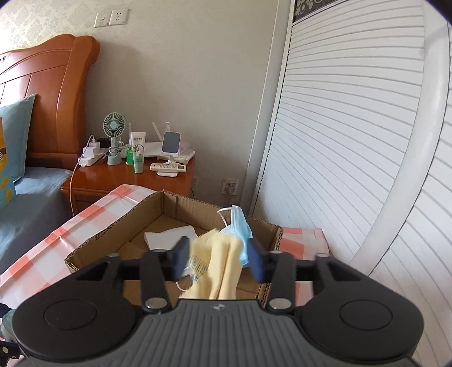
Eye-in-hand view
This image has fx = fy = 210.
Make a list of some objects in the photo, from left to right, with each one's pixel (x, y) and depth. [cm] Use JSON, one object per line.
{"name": "wooden nightstand", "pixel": [90, 184], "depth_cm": 64.0}
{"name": "green portable fan", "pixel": [114, 124], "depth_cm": 72.9}
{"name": "cardboard box", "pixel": [161, 211], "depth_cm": 43.6}
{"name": "white folded paper", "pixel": [166, 240], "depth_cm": 35.9}
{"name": "white remote control", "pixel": [175, 167], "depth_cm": 76.4}
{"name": "blue face mask", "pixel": [238, 227], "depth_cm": 33.6}

